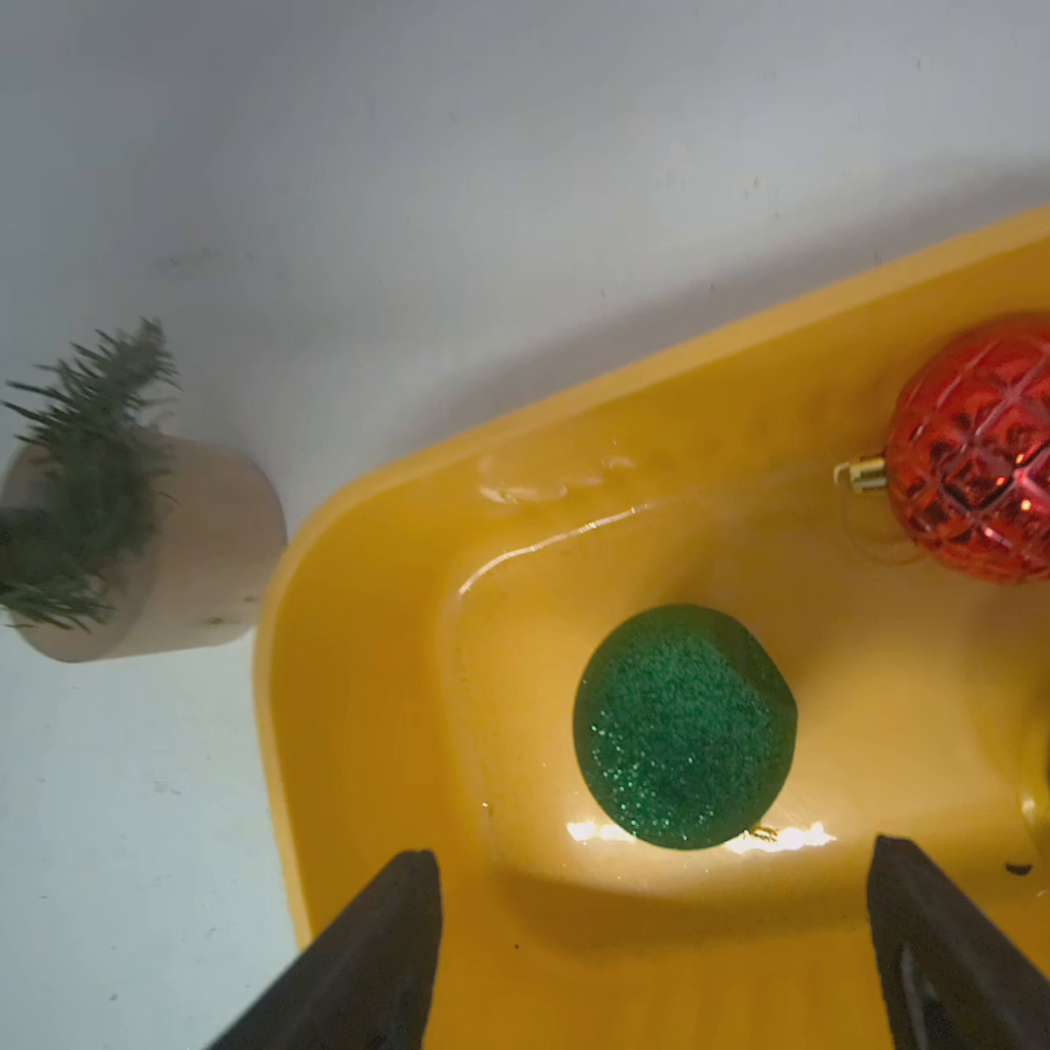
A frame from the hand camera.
Q1. What's the distance from my viewpoint to the faceted red ball at pixel <1023, 444>, in m? Number only.
A1. 0.125

Q2. The glittery green ball at pixel <684, 729>: how wide, in m? Number only.
A2. 0.055

Q3. Which is the far one, the glittery green ball at pixel <684, 729> or the shallow yellow plastic tray?
A3. shallow yellow plastic tray

